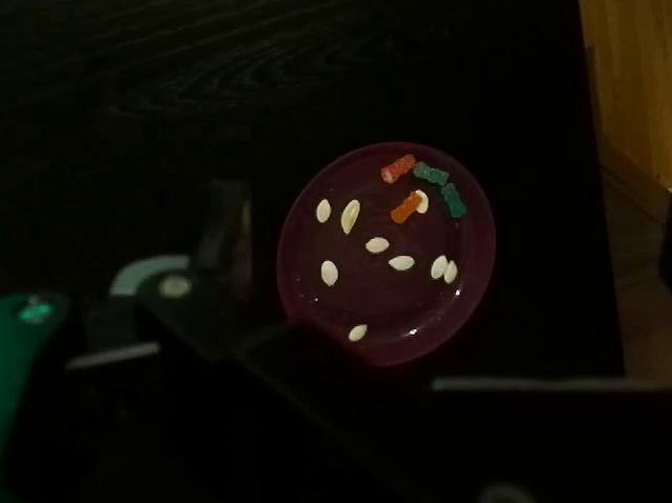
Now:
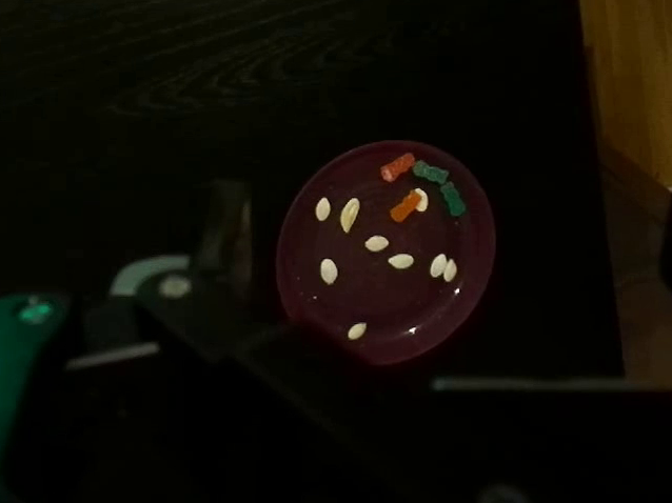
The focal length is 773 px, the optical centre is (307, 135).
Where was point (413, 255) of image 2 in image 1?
[413, 256]
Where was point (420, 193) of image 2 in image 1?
[421, 194]
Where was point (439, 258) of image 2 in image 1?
[440, 259]
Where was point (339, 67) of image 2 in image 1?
[340, 69]
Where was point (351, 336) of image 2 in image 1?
[352, 337]
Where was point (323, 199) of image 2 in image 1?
[324, 201]
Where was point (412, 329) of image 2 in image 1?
[413, 331]
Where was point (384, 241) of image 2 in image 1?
[385, 243]
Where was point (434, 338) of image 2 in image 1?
[435, 339]
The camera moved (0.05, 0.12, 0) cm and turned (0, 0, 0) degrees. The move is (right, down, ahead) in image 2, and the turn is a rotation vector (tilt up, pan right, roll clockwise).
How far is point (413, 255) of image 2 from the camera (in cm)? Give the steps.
Same point in image 1: (413, 256)
Lens distortion: small
Corrected for the turn = (413, 256) rotated by (0, 0, 0) degrees = (413, 256)
Disparity in y = 256 - 255 = 1 px, too small to triangulate
Depth ≈ 64.2 cm
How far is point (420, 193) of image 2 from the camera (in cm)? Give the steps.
Same point in image 1: (421, 194)
Lens distortion: small
Corrected for the turn = (421, 194) rotated by (0, 0, 0) degrees = (421, 194)
Disparity in x = 421 - 420 = 1 px, too small to triangulate
Depth ≈ 63.3 cm
